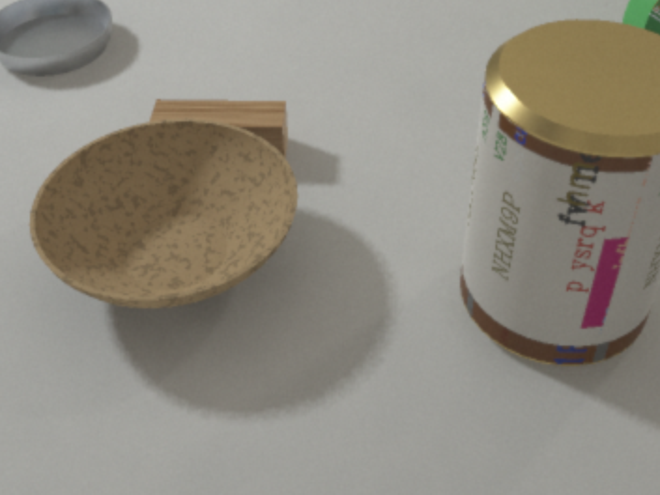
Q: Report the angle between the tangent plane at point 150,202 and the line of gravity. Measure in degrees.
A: 56
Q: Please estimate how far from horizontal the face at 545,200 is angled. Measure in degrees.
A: 90
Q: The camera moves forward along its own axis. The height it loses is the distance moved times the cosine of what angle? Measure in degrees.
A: 44
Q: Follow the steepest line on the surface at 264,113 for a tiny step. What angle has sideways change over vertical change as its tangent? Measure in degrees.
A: 90
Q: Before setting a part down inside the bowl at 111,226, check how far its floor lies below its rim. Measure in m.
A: 0.030
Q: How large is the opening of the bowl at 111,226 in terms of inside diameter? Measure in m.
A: 0.103
